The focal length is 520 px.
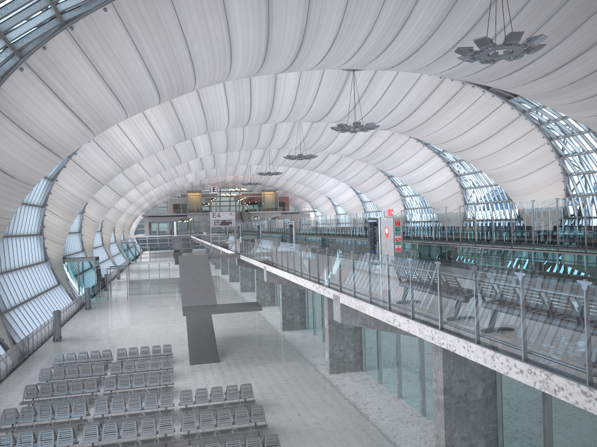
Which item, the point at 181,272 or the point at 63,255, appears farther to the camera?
the point at 63,255

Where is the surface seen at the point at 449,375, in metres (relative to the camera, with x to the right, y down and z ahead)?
(3.94, 3.95, 13.45)

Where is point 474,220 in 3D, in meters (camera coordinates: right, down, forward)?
(6.09, -0.09, 17.90)

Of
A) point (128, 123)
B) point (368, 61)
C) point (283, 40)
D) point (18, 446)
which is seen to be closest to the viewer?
point (18, 446)

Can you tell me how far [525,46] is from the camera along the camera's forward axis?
22.7 metres

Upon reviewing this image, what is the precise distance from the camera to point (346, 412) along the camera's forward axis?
1814 centimetres

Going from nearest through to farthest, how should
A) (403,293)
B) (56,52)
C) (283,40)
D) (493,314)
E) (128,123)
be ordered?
(493,314) < (403,293) < (56,52) < (283,40) < (128,123)

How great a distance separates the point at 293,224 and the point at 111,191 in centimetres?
3545

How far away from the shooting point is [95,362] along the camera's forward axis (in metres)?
26.1

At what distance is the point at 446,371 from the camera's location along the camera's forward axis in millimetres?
13432

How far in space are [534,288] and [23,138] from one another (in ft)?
80.6

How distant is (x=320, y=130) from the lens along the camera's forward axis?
6398 centimetres

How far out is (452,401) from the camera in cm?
1347

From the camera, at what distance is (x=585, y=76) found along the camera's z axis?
33.2 meters

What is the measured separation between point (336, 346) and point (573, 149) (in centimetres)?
3714

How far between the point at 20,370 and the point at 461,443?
21.1m

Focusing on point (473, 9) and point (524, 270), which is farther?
point (473, 9)

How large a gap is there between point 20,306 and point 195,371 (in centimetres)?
1523

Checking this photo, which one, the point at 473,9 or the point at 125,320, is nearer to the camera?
the point at 473,9

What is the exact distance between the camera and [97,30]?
22240 mm

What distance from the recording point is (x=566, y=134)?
4747 centimetres

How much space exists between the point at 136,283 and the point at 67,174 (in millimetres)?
13062

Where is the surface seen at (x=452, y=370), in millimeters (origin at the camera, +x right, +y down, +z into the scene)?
(4001, 3834, 13466)
